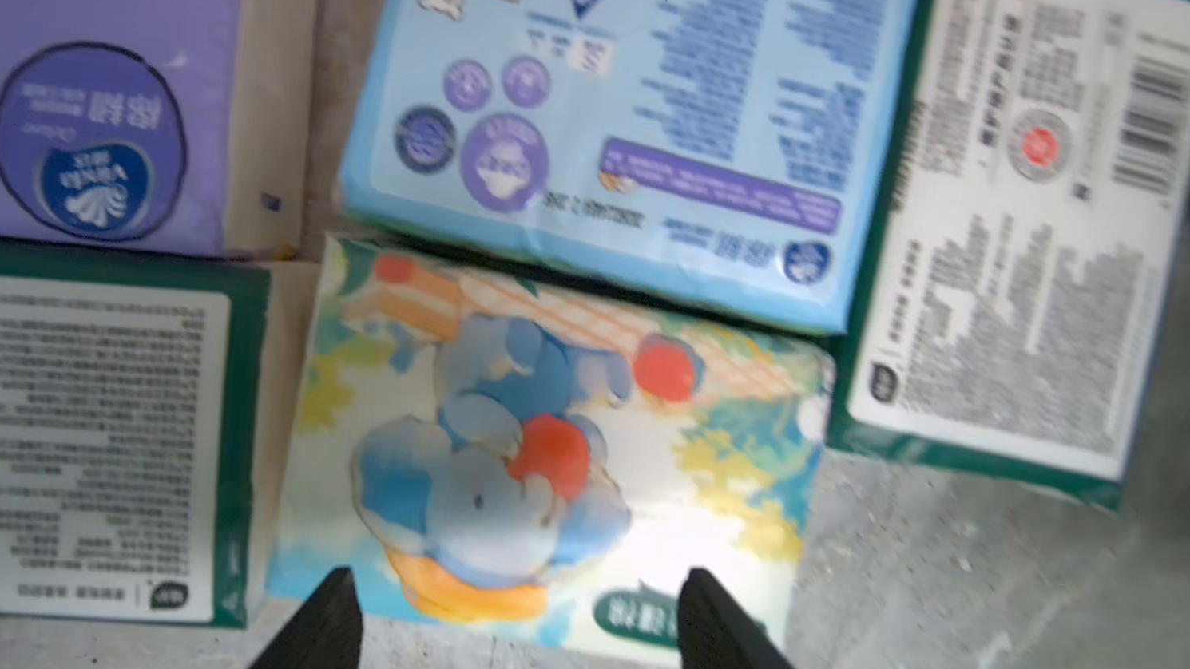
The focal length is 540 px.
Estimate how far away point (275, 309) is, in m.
0.143
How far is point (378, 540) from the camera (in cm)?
14.0
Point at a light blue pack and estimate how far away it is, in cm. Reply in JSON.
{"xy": [627, 105], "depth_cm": 13.8}
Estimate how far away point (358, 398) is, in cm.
13.9
